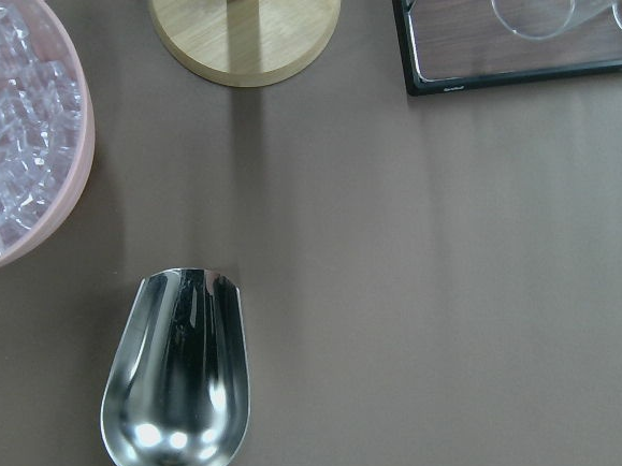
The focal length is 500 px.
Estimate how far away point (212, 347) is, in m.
0.34
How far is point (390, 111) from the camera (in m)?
0.39
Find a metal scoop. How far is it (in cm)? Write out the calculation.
Position in the image: (178, 376)
Endpoints: (104, 391), (249, 391)
Apparent span = 249 - 104 = 145 px
True span ~ 9.7 cm
Distance from the camera = focal length * true span / apparent span = 500 * 9.7 / 145 = 33.4 cm
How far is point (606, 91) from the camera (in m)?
0.40
